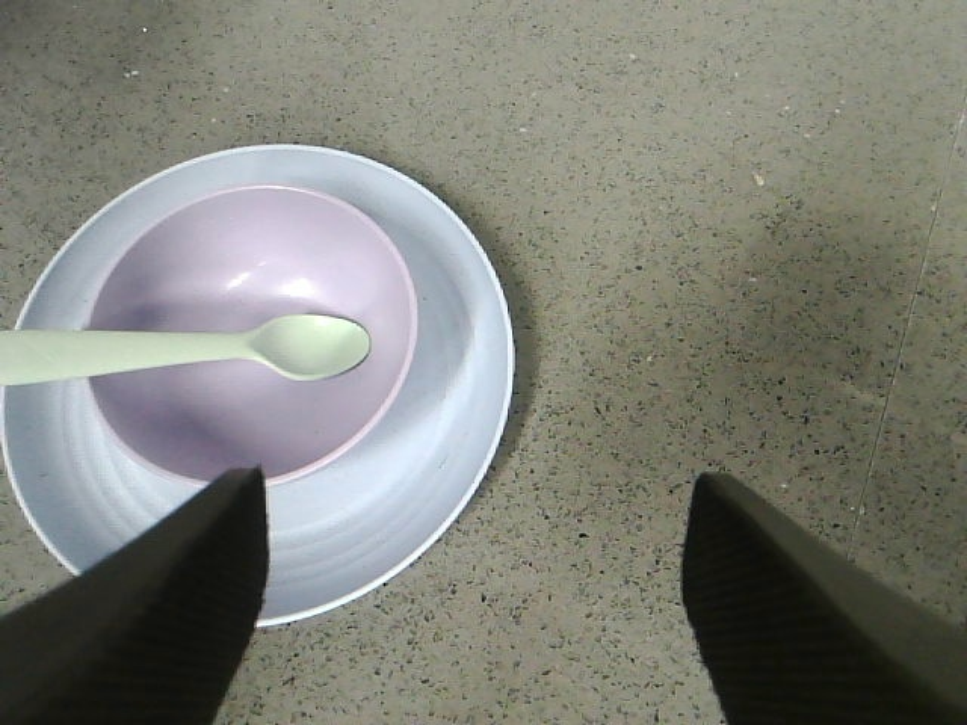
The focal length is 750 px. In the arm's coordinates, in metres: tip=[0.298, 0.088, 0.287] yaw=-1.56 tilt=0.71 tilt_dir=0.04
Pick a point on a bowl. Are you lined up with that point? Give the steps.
Bowl: at (244, 257)
Spot straight below the gripper: (485, 572)
Gap right in the image ≈ -0.114 m
Gap up in the image ≈ 0.137 m
Image right, in the arm's axes = (cos(yaw), sin(yaw)) = (cos(-1.56), sin(-1.56)) = (0.011, -1.000)
Image up, in the arm's axes = (-sin(yaw), cos(yaw)) = (1.000, 0.011)
Move = gap right × image right + gap up × image up = -0.114 × (0.011, -1.000) + 0.137 × (1.000, 0.011) = (0.136, 0.116) m
New position = tip + move = (0.298, 0.088) + (0.136, 0.116) = (0.434, 0.204) m
Length of the move = √(0.136² + 0.116²) = 0.179 m
Lined up (within 0.02 m)? 0.179 ≥ 0.02, so no
